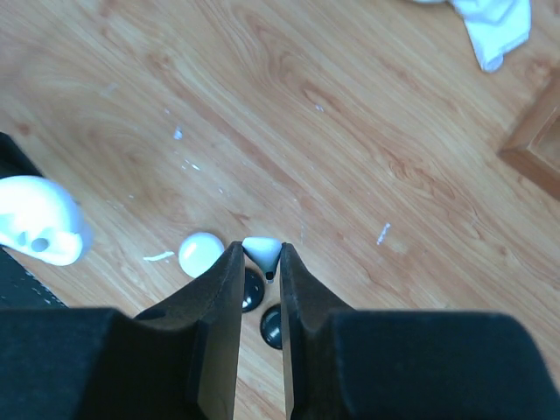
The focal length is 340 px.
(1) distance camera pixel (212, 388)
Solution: 0.071 m
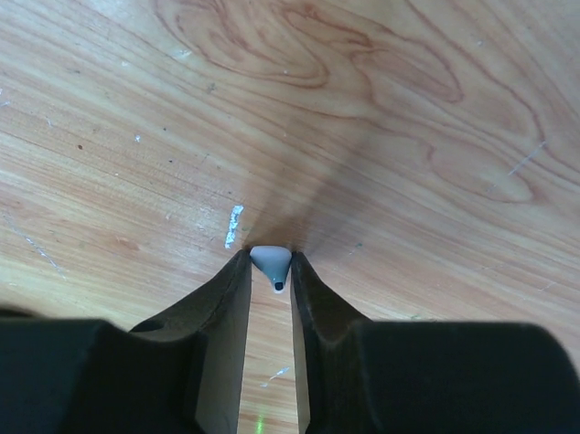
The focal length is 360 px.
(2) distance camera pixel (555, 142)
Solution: 0.107 m
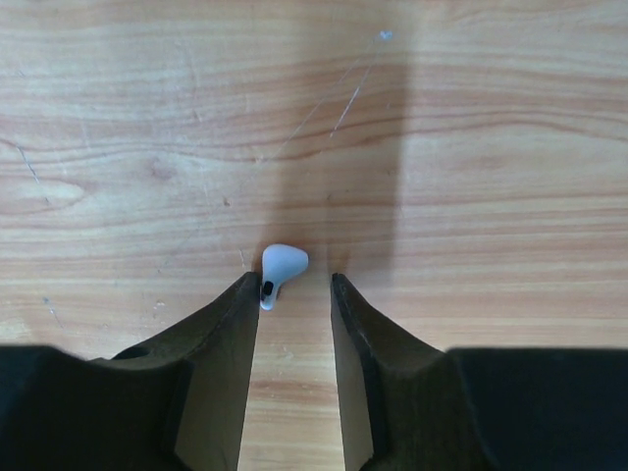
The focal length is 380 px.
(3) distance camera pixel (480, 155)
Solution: 0.123 m
